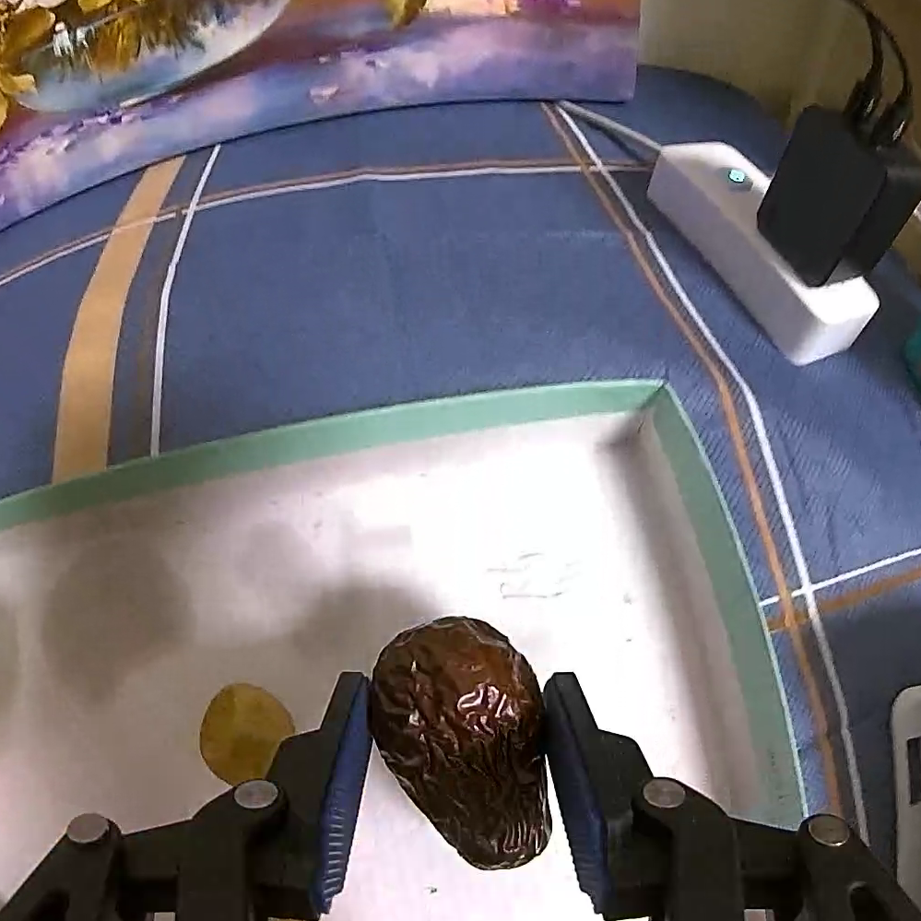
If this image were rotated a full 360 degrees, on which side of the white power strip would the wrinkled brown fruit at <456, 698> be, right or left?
left
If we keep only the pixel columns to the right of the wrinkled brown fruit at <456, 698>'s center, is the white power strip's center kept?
yes
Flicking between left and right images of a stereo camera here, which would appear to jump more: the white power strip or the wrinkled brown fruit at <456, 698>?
the wrinkled brown fruit
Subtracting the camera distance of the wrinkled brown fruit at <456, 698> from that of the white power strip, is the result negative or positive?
positive
